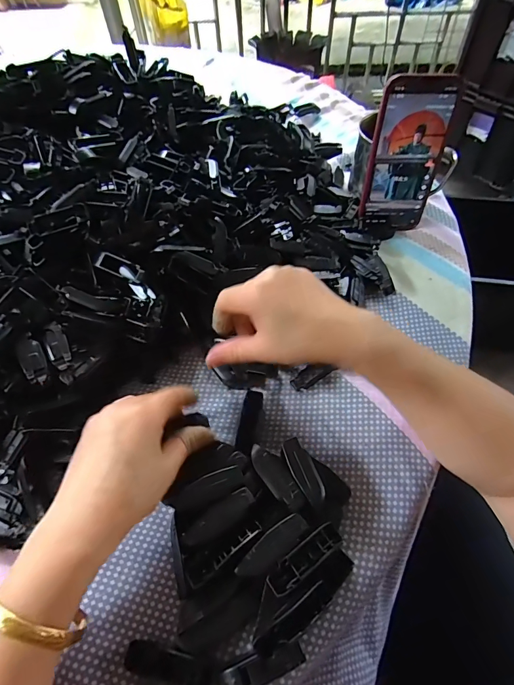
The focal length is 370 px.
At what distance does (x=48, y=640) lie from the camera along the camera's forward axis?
0.198 metres

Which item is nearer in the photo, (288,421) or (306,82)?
(288,421)

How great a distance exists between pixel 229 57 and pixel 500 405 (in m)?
0.850

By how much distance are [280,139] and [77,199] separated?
0.979 ft

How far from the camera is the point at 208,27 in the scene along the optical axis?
85.51 inches

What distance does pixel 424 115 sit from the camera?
15.12 inches

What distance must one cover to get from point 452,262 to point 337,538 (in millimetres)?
341

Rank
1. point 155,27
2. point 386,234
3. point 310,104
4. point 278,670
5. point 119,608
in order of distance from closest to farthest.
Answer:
point 278,670 < point 119,608 < point 386,234 < point 310,104 < point 155,27

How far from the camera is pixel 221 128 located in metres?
0.473

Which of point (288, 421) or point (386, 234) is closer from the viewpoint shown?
point (288, 421)

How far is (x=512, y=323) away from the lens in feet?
4.065

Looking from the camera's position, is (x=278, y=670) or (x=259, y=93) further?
(x=259, y=93)

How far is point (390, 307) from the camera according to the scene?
0.401 m

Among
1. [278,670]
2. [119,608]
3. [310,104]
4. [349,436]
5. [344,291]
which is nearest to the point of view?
[278,670]

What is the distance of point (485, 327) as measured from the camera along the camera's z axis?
127.7cm

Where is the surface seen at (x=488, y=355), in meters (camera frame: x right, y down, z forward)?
(0.782, 0.043, 1.261)

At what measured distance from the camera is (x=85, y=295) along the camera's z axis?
1.058 ft

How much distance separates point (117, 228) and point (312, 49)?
7.422 feet

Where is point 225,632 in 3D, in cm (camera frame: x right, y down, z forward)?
(-2.0, 19.1, 24.6)

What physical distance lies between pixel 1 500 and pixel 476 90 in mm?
2010

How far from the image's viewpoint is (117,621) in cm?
25.5

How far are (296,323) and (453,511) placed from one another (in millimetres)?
303

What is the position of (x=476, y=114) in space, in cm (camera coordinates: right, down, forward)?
(92.4, -96.0, 157.1)
